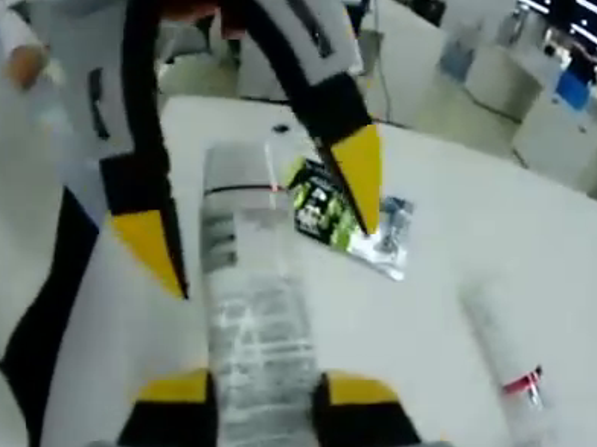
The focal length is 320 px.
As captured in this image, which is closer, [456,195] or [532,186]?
[456,195]

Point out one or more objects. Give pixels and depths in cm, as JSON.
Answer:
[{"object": "green packet", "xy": [334, 213], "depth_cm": 34.8}]

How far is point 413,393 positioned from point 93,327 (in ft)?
0.901

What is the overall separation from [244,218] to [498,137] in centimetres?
312.4

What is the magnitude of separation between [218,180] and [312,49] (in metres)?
0.074

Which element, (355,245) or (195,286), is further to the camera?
(355,245)

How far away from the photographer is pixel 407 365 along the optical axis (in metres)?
0.251

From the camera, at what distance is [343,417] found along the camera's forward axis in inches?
2.95

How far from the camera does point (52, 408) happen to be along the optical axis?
6.15 inches

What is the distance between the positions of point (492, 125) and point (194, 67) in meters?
2.749

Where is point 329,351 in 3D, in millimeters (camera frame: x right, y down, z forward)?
(27, 106, 247)

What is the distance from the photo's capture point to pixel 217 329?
10.9 centimetres

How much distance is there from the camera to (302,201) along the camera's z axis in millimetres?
350

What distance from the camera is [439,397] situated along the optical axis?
0.234 m

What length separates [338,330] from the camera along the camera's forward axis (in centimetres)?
26.2

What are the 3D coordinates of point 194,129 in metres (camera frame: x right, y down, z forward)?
(-0.139, -0.128, 0.403)

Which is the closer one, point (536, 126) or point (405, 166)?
point (405, 166)

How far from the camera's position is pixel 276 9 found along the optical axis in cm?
8.7
